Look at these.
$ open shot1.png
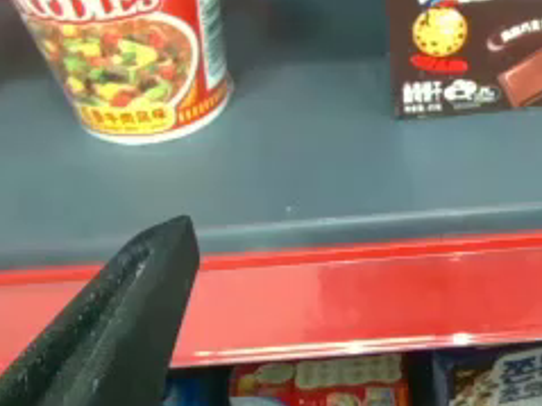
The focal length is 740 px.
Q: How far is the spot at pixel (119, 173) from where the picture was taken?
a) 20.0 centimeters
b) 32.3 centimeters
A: b
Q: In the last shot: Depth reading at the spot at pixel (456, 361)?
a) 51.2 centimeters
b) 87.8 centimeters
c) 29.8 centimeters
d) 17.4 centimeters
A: a
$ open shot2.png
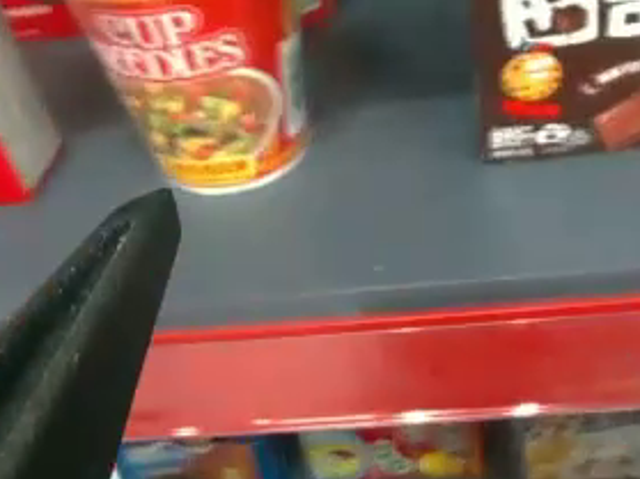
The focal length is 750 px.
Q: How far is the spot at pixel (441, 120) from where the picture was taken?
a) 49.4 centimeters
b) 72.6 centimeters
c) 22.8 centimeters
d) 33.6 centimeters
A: d
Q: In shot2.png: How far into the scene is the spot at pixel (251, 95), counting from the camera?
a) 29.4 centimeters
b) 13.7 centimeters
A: a
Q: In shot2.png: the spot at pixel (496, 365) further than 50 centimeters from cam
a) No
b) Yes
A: a
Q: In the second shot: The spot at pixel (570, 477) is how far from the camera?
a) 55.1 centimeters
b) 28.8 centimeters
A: a
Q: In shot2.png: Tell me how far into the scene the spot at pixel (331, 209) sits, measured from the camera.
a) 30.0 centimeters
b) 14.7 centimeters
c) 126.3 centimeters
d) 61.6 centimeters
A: a
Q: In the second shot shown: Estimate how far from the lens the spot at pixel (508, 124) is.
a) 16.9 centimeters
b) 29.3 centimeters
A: b
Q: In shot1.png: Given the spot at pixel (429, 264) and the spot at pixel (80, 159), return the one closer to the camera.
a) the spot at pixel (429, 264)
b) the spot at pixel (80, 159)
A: a
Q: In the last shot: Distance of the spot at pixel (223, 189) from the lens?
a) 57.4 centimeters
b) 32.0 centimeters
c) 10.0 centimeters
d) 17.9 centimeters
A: b
